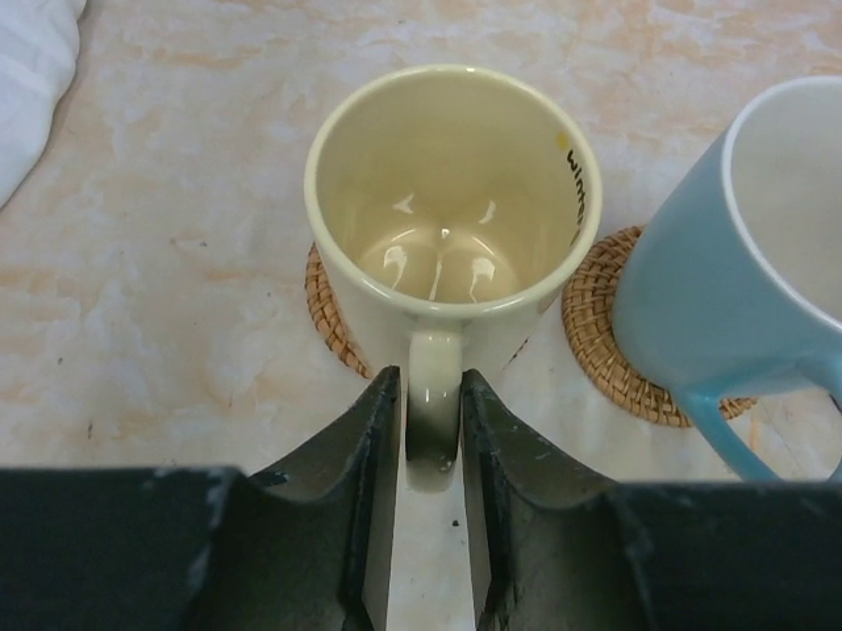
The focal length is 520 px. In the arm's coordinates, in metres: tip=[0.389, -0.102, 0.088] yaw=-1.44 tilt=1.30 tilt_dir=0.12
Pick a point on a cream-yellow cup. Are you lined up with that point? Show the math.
Cream-yellow cup: at (454, 184)
Spot straight below the gripper: (431, 382)
Error right in the picture ≈ 0.007 m
Error up in the picture ≈ 0.071 m
Picture right, in the arm's axes = (cos(yaw), sin(yaw)) = (cos(-1.44), sin(-1.44)) = (0.130, -0.991)
Picture up, in the arm's axes = (-sin(yaw), cos(yaw)) = (0.991, 0.130)
Move = error right · picture right + error up · picture up = 0.007 · (0.130, -0.991) + 0.071 · (0.991, 0.130) = (0.071, 0.002) m
Goal = tip + move = (0.389, -0.102) + (0.071, 0.002) = (0.460, -0.100) m
Length of the move = √(0.071² + 0.002²) = 0.071 m
Lined up (within 0.02 m)? 0.071 ≥ 0.02, so no
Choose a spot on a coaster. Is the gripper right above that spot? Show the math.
Coaster: at (588, 289)
Spot straight below the gripper: (431, 382)
Error right in the picture ≈ 0.074 m
Error up in the picture ≈ 0.064 m
Picture right, in the arm's axes = (cos(yaw), sin(yaw)) = (cos(-1.44), sin(-1.44)) = (0.130, -0.991)
Picture up, in the arm's axes = (-sin(yaw), cos(yaw)) = (0.991, 0.130)
Move = error right · picture right + error up · picture up = 0.074 · (0.130, -0.991) + 0.064 · (0.991, 0.130) = (0.073, -0.065) m
Goal = tip + move = (0.389, -0.102) + (0.073, -0.065) = (0.462, -0.167) m
Length of the move = √(0.073² + (-0.065)²) = 0.098 m
Lined up (within 0.02 m)? 0.098 ≥ 0.02, so no
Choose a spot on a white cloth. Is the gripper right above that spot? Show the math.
White cloth: at (40, 29)
Spot straight below the gripper: (431, 382)
Error right in the picture ≈ -0.193 m
Error up in the picture ≈ 0.188 m
Picture right, in the arm's axes = (cos(yaw), sin(yaw)) = (cos(-1.44), sin(-1.44)) = (0.130, -0.991)
Picture up, in the arm's axes = (-sin(yaw), cos(yaw)) = (0.991, 0.130)
Move = error right · picture right + error up · picture up = -0.193 · (0.130, -0.991) + 0.188 · (0.991, 0.130) = (0.161, 0.216) m
Goal = tip + move = (0.389, -0.102) + (0.161, 0.216) = (0.550, 0.114) m
Length of the move = √(0.161² + 0.216²) = 0.269 m
Lined up (within 0.02 m)? 0.269 ≥ 0.02, so no
